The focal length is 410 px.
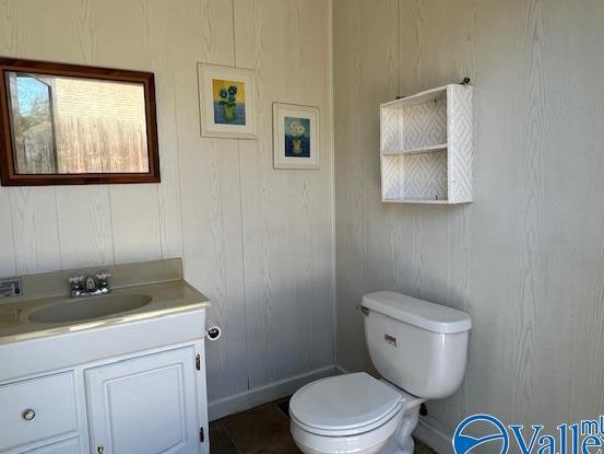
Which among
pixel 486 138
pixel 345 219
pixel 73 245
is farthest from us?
pixel 345 219

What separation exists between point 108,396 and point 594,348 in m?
1.74

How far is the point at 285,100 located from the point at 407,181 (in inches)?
35.2

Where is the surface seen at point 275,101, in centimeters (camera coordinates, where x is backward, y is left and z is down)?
(-238, 15, -73)

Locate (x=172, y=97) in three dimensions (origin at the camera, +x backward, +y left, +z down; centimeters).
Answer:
(-210, 66, -65)

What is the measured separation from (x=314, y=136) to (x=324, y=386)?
1.47 m

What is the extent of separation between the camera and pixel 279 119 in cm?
238

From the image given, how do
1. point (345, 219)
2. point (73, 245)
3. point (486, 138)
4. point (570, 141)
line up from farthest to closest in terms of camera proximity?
point (345, 219)
point (73, 245)
point (486, 138)
point (570, 141)

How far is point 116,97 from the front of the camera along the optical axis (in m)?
1.96

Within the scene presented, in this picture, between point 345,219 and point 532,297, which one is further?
point 345,219

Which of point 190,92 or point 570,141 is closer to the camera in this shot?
point 570,141

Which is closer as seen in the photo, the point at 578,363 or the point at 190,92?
the point at 578,363

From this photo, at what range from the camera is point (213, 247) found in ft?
7.40

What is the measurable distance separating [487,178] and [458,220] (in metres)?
0.23

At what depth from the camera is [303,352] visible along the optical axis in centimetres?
260

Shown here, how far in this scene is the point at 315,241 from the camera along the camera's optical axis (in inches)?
102

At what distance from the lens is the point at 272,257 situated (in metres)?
2.45

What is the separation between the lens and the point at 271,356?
8.17 feet

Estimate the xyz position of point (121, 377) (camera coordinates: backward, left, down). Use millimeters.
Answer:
(-1607, 695, 583)

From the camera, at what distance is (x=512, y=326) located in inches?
62.2

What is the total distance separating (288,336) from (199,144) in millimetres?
1256

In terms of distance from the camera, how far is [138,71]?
2001 millimetres

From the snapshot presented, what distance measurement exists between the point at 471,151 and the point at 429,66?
0.47 m
